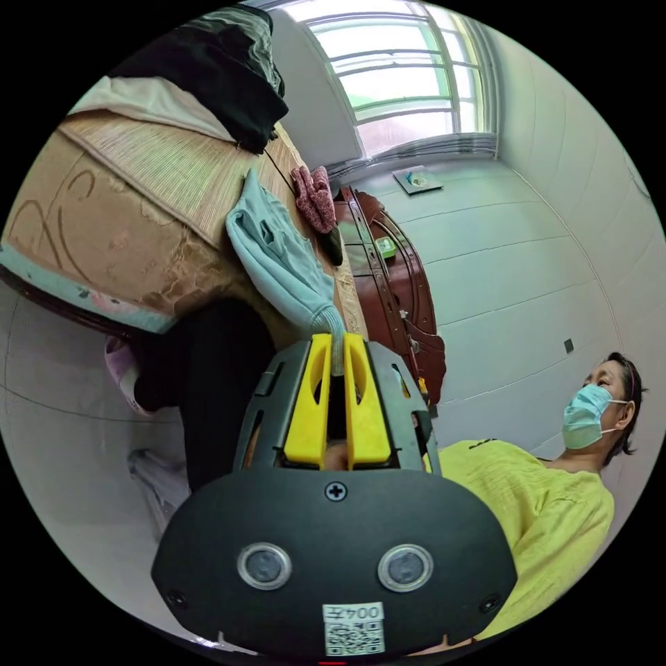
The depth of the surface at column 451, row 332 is 145 centimeters.
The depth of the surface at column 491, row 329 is 132 centimeters.
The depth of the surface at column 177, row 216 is 22 centimeters.
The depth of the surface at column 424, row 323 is 149 centimeters.
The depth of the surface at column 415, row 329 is 148 centimeters.
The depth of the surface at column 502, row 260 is 139 centimeters.
